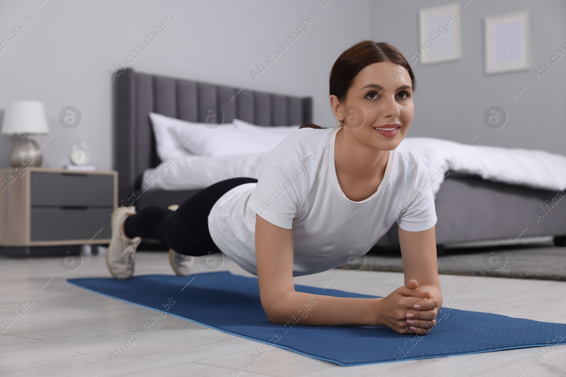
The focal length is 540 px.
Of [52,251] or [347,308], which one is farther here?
[52,251]

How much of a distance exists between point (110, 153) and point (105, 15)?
3.54 feet

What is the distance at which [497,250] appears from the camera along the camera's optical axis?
140 inches

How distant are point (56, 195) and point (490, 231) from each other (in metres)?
2.79

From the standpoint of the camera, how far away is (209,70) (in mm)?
4867

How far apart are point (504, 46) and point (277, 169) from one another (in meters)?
4.71

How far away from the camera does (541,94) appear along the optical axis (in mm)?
5059

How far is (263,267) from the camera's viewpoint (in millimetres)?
1246

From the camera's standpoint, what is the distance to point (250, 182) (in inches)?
71.3

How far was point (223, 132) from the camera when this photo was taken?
167 inches

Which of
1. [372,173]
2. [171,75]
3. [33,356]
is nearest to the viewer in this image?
[33,356]

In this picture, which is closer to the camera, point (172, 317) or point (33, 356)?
point (33, 356)

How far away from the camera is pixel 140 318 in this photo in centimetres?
150

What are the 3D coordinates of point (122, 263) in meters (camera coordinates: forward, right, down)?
(2.31, -0.69, 0.32)

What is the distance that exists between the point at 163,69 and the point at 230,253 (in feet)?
10.6

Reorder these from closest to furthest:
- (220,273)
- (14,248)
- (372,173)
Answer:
(372,173) → (220,273) → (14,248)

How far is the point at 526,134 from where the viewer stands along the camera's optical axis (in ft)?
16.8

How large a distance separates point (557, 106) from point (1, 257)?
15.7 ft

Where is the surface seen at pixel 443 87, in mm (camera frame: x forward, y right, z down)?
(5633, 1680, -1057)

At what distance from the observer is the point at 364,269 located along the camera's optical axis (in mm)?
2648

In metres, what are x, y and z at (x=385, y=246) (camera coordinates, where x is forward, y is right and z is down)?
(3.00, 0.57, 0.32)

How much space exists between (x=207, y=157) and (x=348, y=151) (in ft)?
8.43

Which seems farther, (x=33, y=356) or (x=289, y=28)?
(x=289, y=28)
